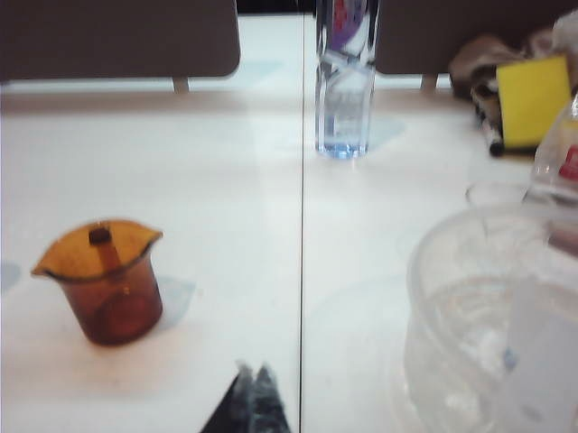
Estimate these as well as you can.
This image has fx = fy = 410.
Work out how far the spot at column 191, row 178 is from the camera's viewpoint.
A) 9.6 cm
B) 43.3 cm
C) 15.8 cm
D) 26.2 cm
B)
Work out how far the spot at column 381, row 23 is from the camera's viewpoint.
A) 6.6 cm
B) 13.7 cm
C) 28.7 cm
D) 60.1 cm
D)
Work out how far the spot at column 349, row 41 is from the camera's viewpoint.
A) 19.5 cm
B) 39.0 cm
B)
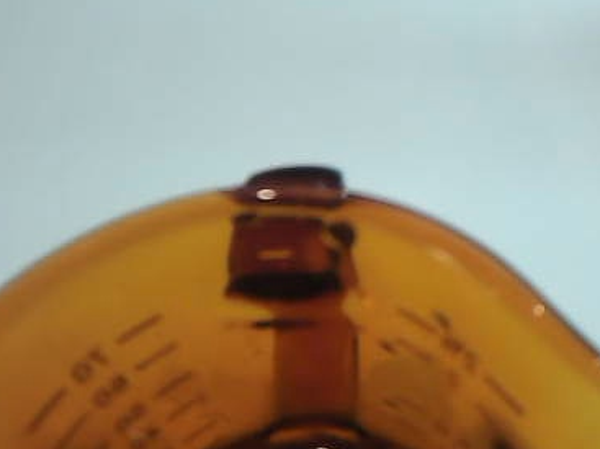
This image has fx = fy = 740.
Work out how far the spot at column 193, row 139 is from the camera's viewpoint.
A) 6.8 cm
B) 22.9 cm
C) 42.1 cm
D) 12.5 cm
B)
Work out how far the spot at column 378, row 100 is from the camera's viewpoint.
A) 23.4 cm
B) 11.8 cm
A)
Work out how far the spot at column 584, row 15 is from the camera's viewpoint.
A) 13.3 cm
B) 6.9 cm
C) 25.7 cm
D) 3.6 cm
C)
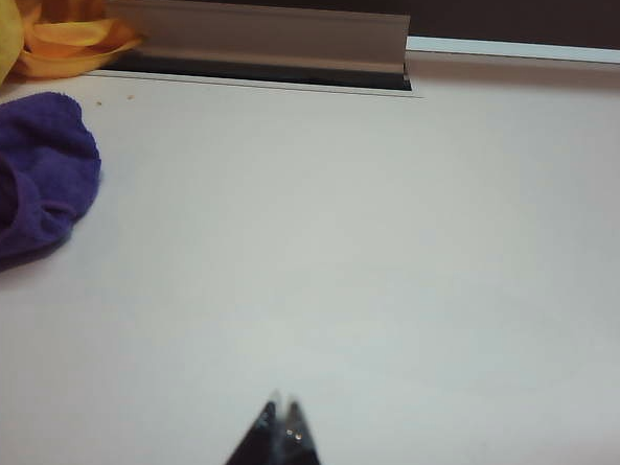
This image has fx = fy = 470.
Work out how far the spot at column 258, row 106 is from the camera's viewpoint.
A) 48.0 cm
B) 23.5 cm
A)
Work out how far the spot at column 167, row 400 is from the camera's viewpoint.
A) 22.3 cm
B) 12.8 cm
A)
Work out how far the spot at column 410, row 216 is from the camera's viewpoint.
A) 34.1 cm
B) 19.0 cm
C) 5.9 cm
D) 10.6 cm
A)
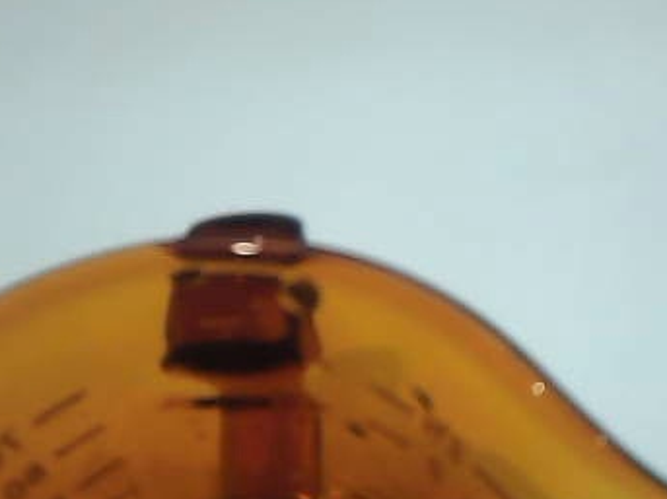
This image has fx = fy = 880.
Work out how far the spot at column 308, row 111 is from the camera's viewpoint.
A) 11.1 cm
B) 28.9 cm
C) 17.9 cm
C)
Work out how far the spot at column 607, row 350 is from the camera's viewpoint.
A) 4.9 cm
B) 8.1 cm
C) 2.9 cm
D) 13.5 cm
D)
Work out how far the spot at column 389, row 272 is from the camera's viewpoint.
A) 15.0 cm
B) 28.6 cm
A)
